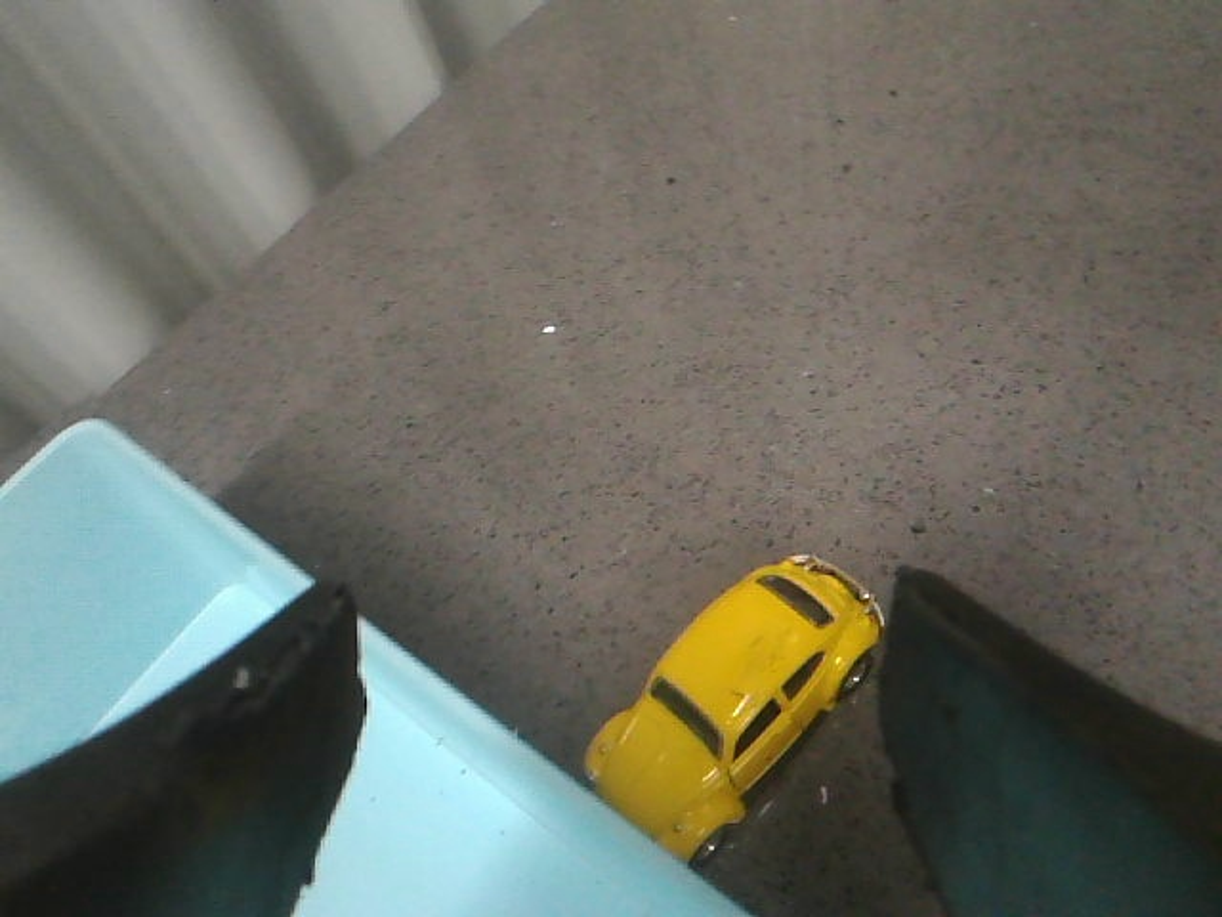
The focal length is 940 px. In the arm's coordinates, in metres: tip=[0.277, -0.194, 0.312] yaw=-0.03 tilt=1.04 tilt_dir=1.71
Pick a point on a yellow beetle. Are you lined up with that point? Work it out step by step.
Yellow beetle: at (766, 660)
Going straight down, the gripper lands at: (720, 872)
Gap right in the picture ≈ 0.009 m
Gap up in the picture ≈ 0.070 m
Picture right, in the arm's axes = (cos(yaw), sin(yaw)) = (cos(-0.03), sin(-0.03)) = (1.000, -0.030)
Picture up, in the arm's axes = (-sin(yaw), cos(yaw)) = (0.030, 1.000)
Move = gap right * picture right + gap up * picture up = 0.009 * (1.000, -0.030) + 0.070 * (0.030, 1.000) = (0.011, 0.070) m
Target = tip + move = (0.277, -0.194) + (0.011, 0.070) = (0.288, -0.124) m
Distance to move = sqrt(0.011^2 + 0.070^2) = 0.071 m
Lined up (within 0.02 m)? 0.071 >= 0.02, so no
